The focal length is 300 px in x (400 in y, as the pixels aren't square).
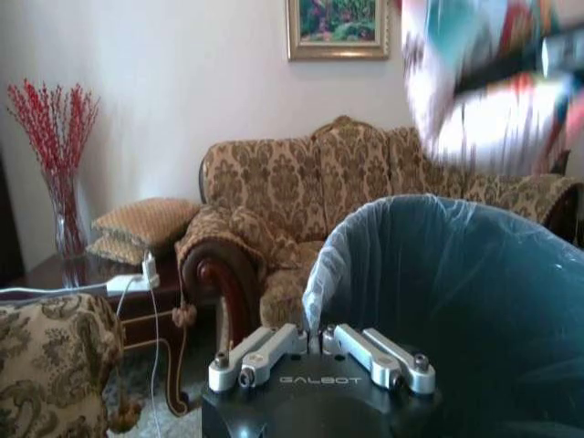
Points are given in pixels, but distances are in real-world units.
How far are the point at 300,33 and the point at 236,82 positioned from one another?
0.527 metres

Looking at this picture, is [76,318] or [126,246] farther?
[126,246]

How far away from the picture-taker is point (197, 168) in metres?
2.026

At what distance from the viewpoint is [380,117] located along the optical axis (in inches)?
91.99

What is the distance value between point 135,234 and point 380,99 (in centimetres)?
185.0

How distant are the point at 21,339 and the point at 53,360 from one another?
0.080 meters

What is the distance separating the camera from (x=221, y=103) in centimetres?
201.9

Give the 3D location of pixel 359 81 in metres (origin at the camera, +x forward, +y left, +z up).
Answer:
(2.257, -0.484, 0.797)

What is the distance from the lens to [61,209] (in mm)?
1657

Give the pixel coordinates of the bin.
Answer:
(456, 302)

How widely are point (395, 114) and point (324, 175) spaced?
83.0cm

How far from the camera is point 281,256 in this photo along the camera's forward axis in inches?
58.21

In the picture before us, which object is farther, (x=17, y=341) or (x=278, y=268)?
(x=278, y=268)

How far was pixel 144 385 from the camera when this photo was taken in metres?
1.406

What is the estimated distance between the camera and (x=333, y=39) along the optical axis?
7.097ft

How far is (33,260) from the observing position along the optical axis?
1846mm

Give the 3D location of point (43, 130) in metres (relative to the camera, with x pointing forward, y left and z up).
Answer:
(1.578, 1.347, 0.364)

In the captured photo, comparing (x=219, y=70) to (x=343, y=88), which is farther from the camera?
(x=343, y=88)
